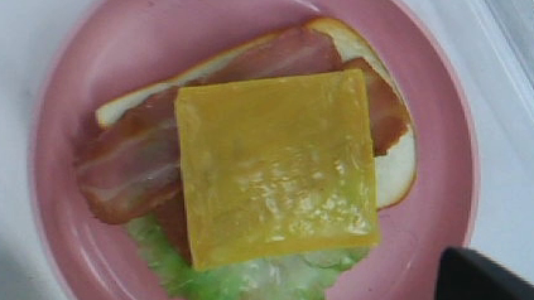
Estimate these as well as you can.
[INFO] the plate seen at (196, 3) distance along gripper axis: 207 mm
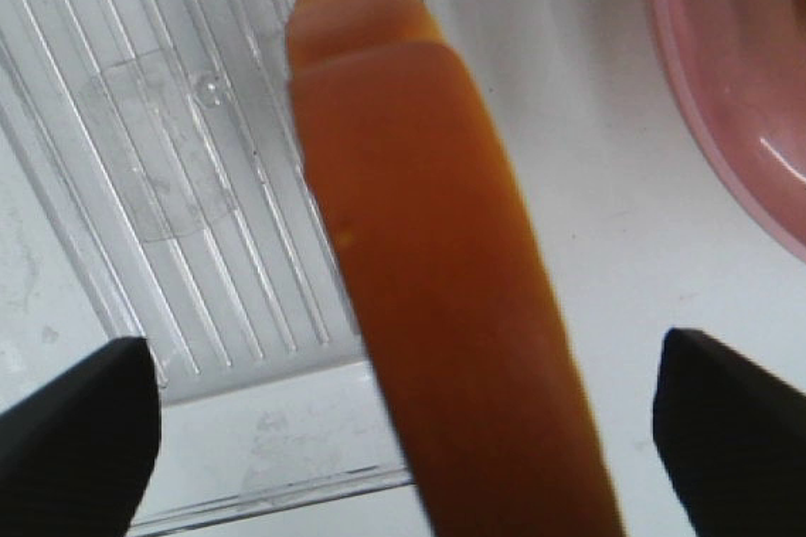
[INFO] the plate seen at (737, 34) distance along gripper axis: 73 mm
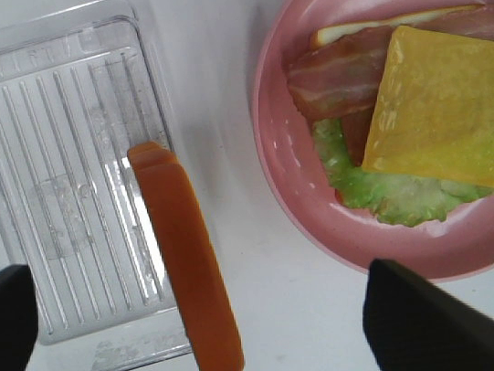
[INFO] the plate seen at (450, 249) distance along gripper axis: 149 mm
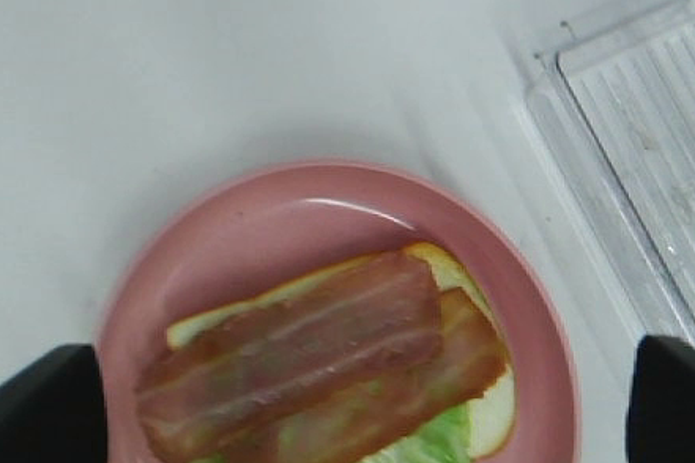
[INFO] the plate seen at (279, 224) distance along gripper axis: 224 mm
